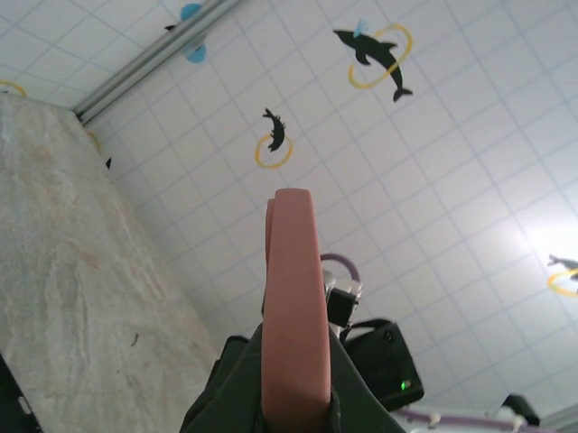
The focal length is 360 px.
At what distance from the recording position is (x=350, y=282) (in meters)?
0.242

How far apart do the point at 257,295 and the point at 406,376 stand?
503mm

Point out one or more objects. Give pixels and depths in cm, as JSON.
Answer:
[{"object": "case", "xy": [293, 307], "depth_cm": 6.2}]

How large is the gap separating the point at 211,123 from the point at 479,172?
53.4cm

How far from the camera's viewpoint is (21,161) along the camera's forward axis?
0.514m

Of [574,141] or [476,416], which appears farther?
[574,141]

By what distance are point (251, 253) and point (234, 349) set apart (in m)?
0.515

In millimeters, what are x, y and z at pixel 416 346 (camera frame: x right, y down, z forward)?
(263, 263, 719)

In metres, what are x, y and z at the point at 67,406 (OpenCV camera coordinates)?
(-0.241, 0.206, 0.382)

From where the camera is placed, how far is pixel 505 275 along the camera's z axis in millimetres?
679

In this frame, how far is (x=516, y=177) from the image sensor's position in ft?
2.153

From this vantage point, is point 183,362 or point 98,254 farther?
point 183,362

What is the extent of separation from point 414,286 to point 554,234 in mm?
275

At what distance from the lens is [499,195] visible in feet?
2.177

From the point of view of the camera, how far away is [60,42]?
22.26 inches

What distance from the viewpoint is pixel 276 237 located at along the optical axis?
3.14 inches

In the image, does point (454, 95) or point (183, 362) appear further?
point (454, 95)

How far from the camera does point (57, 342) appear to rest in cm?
41.2
